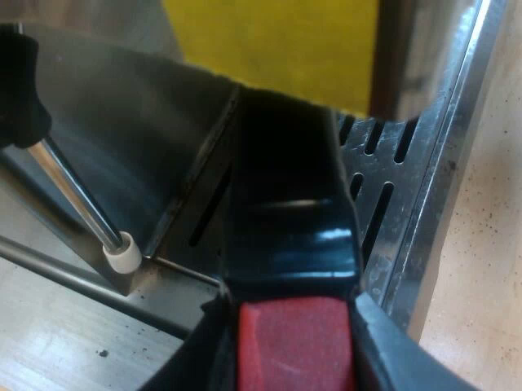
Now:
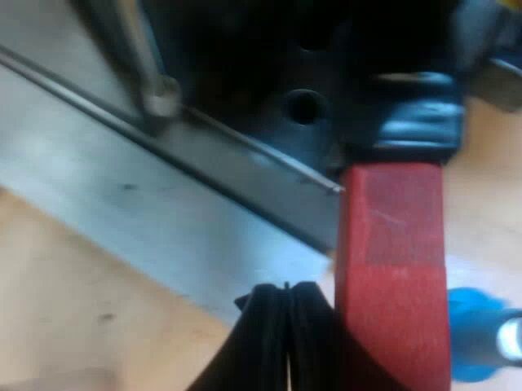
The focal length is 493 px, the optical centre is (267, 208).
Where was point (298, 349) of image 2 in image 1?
on the gripper
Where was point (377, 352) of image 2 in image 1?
on the gripper
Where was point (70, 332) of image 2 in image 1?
out of view
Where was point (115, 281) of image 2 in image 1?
out of view
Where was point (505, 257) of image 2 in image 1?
[492, 381]
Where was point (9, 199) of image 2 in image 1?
out of view
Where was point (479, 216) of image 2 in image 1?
[455, 338]
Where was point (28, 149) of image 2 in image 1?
out of view
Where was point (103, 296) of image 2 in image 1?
out of view
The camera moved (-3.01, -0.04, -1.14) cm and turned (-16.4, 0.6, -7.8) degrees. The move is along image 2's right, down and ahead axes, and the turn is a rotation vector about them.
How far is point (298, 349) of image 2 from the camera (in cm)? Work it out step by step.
Match in image 1: it moves with the camera, so can't triangulate
Depth by eye ≈ 8.9 cm
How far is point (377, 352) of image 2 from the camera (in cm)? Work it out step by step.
Match in image 1: it moves with the camera, so can't triangulate
Depth by eye ≈ 9.7 cm
